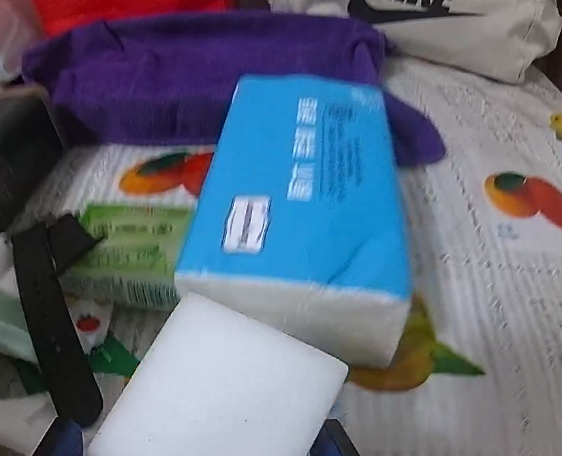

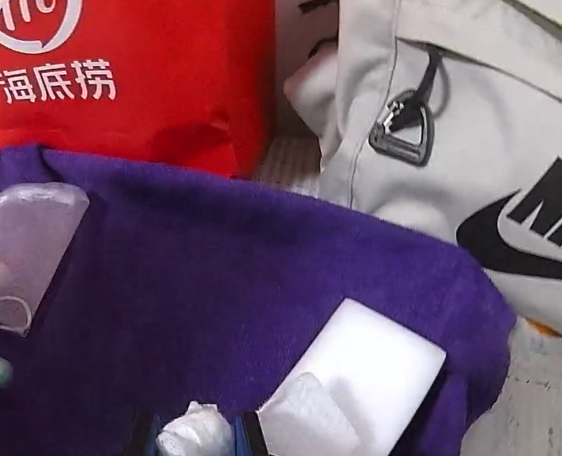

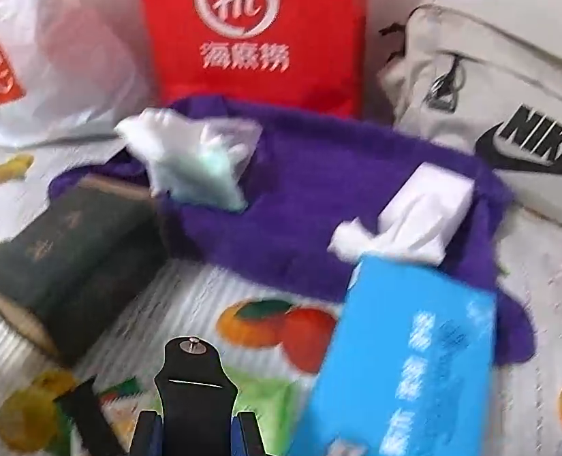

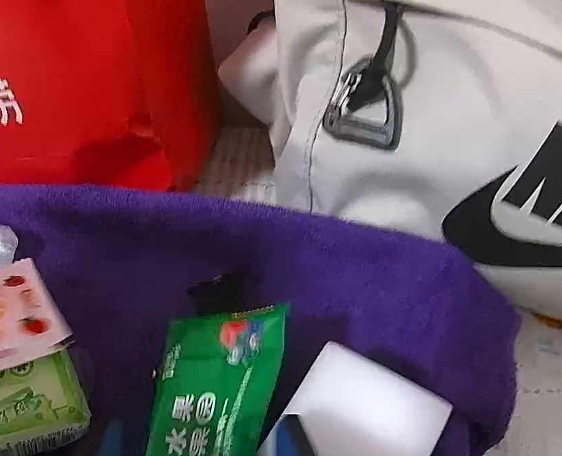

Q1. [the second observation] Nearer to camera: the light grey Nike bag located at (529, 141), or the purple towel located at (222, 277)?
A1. The light grey Nike bag

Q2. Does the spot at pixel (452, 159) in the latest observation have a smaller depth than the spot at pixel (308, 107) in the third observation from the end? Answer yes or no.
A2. Yes

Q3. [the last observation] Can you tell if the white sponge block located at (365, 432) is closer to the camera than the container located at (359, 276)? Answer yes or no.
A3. Yes

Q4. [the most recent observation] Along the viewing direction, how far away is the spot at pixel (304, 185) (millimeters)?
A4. About 201 millimeters

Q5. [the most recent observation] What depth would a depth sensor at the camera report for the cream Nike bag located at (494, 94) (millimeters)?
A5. About 146 millimeters

